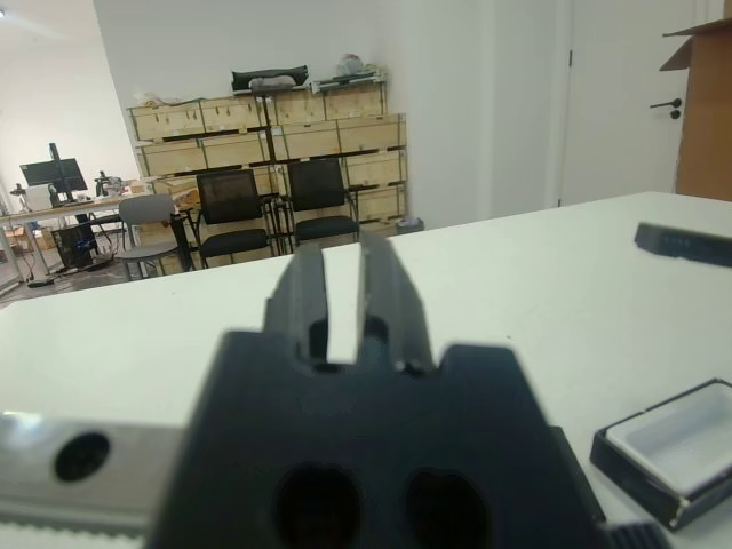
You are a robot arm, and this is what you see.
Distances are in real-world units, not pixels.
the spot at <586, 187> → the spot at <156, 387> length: 295.1 cm.
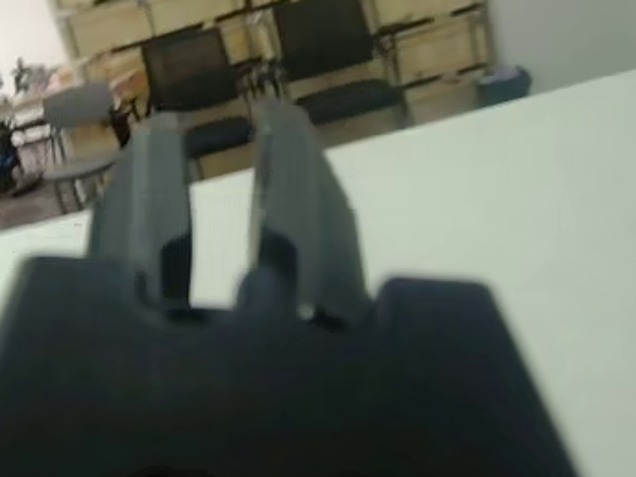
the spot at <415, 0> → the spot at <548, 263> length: 257.7 cm.
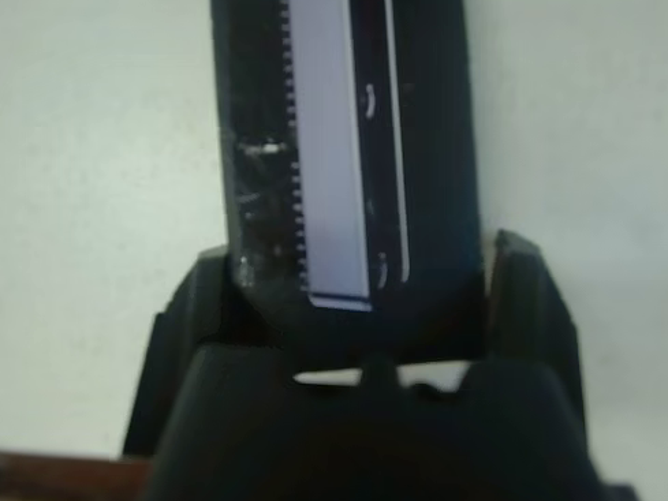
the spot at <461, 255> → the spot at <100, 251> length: 11.0 cm.
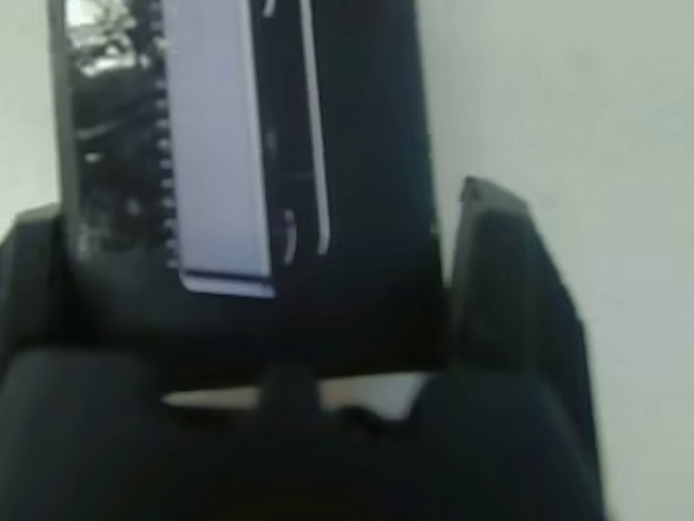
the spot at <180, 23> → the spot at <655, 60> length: 12.0 cm.
